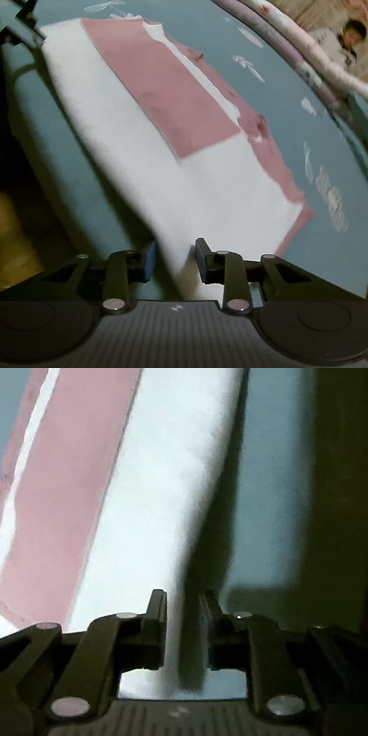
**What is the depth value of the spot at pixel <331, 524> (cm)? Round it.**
about 19 cm

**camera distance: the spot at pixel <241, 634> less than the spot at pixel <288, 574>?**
yes

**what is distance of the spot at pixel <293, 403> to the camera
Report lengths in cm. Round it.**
about 19 cm

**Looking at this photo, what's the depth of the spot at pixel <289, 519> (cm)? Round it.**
about 19 cm

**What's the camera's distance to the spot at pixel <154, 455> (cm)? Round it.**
about 22 cm

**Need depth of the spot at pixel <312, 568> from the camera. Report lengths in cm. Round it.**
about 19 cm

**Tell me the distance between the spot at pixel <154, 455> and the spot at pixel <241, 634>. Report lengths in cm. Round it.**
about 15 cm

